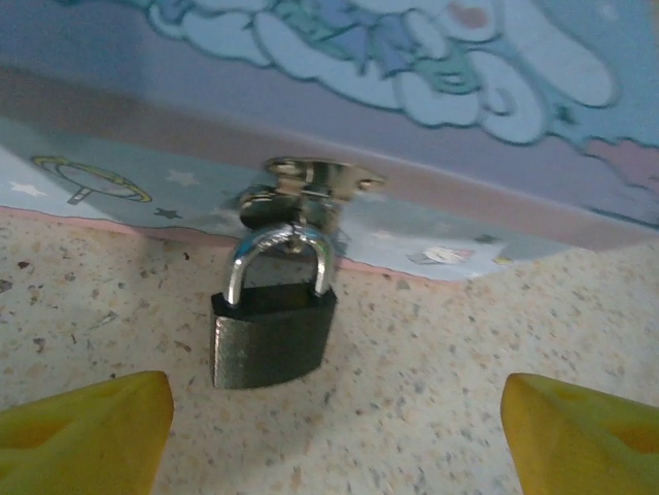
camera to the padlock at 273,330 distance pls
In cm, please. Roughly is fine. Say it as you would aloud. Ten centimetres
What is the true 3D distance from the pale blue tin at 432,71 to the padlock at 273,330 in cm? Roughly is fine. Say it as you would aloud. Seven centimetres
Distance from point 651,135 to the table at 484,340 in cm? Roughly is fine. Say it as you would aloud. Nine centimetres
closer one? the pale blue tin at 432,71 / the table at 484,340 The pale blue tin
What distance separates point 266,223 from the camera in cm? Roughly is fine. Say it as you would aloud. Nine centimetres
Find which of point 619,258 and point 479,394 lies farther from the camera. Point 619,258
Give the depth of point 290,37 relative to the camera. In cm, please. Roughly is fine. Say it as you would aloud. Six centimetres
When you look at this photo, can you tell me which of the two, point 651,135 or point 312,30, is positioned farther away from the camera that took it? Point 651,135
